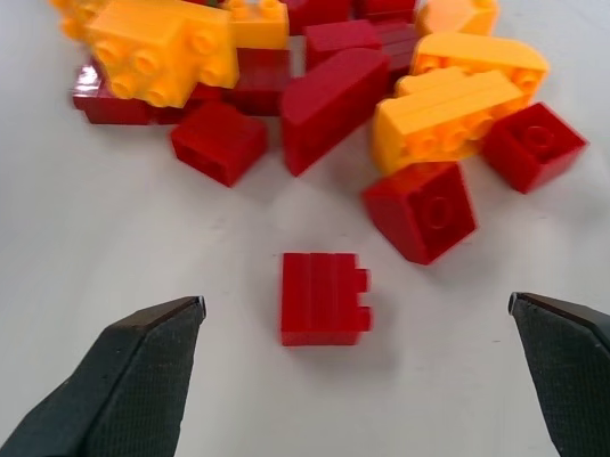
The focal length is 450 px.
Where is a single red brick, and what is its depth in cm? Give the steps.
Pixel: (322, 300)
Edges: (326, 253), (326, 344)
Apparent size = 344 - 253 = 91 px
Physical size: about 3.2 cm
Depth = focal length * physical size / apparent size = 450 * 3.2 / 91 = 15.8 cm
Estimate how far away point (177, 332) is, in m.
0.085
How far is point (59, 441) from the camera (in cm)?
5.6
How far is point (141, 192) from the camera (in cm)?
18.3
